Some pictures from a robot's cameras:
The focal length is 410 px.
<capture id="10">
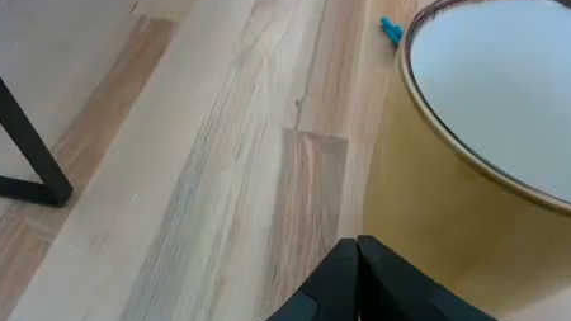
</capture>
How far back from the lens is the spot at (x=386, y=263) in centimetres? 8.4
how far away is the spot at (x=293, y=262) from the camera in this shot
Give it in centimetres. 20.1
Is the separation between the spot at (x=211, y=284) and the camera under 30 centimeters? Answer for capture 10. Yep.
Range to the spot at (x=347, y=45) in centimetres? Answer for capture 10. 31.1
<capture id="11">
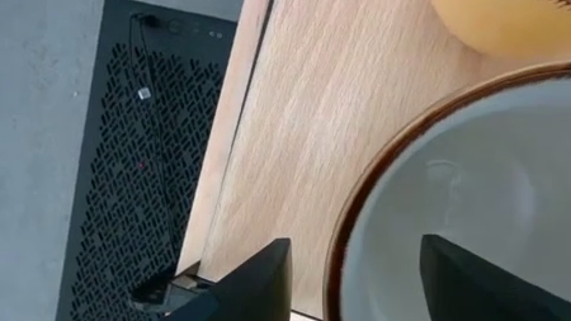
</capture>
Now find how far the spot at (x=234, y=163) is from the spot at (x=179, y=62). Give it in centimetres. 48.2
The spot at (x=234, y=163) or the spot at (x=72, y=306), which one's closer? spot at (x=234, y=163)
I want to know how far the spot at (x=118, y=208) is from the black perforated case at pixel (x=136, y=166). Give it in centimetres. 7.9
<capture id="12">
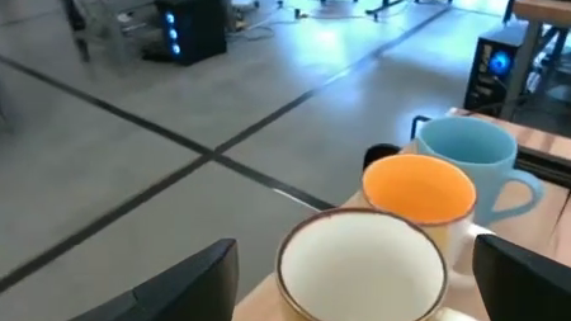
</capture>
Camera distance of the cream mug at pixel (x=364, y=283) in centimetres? 22.2
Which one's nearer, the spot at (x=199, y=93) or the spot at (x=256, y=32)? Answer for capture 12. spot at (x=199, y=93)
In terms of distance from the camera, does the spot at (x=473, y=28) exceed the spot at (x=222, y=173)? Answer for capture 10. Nope.
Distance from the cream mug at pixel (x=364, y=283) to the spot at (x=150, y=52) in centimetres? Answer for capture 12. 380.6
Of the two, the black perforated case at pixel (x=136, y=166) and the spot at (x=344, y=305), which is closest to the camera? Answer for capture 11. spot at (x=344, y=305)
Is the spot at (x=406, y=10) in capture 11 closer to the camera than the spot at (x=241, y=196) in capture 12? Yep.
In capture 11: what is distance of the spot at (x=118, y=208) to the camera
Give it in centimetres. 68.8
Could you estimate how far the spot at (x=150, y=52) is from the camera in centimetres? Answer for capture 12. 369.3
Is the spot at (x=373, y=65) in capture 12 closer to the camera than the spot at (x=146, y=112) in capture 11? Nope.
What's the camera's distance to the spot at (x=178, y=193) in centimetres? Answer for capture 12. 211.2
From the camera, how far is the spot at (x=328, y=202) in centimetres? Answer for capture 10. 22.4
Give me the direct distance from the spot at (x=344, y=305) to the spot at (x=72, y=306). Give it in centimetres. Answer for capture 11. 77.9
